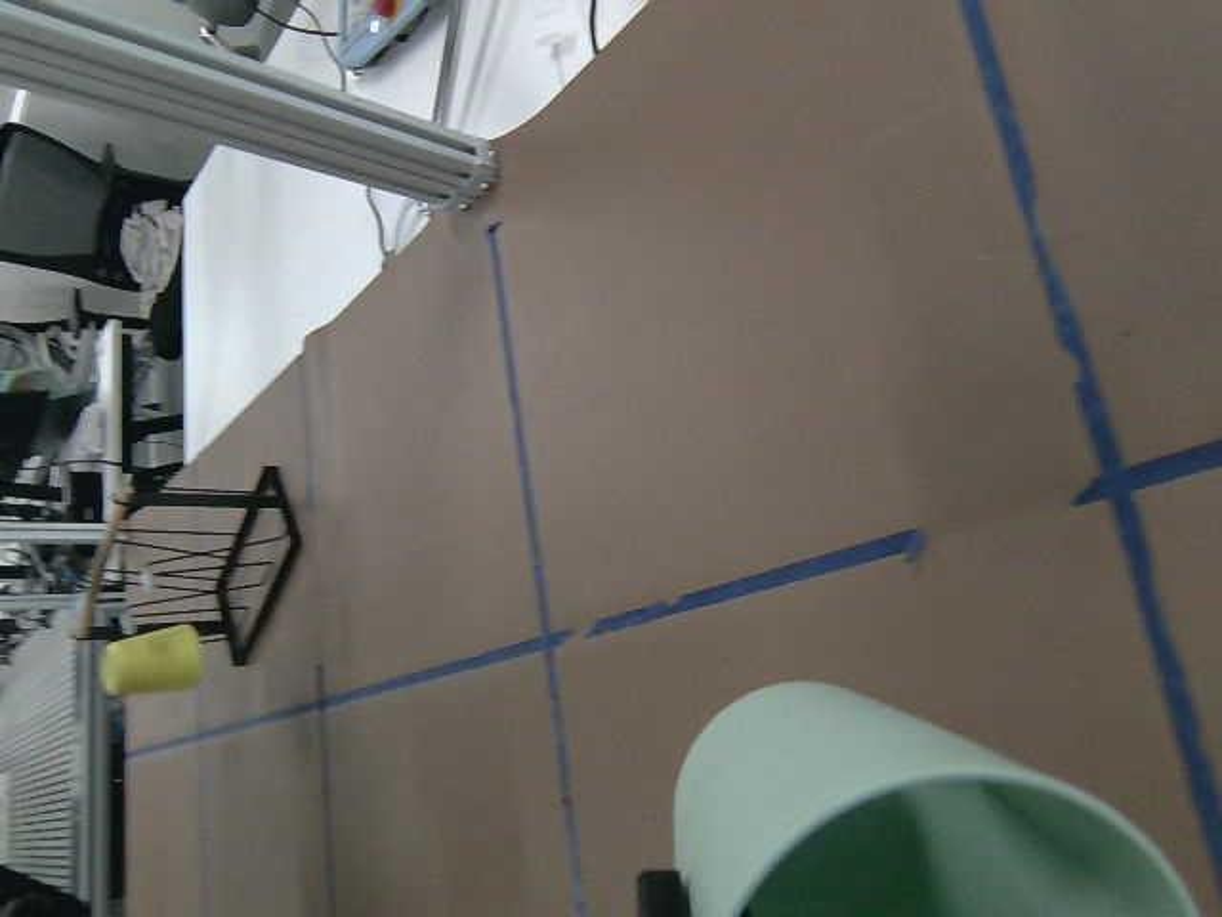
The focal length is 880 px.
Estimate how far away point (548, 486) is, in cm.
65.1
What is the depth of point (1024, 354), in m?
0.392
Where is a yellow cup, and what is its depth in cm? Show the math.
Location: (159, 660)
Endpoints: (148, 633), (153, 692)
Size in pixels = sqrt((153 - 148)^2 + (692 - 633)^2) = 59 px
Real size ≈ 6.5 cm
Distance = focal length * real size / size in pixels = 880 * 6.5 / 59 = 96.9 cm
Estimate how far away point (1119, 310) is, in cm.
36.4
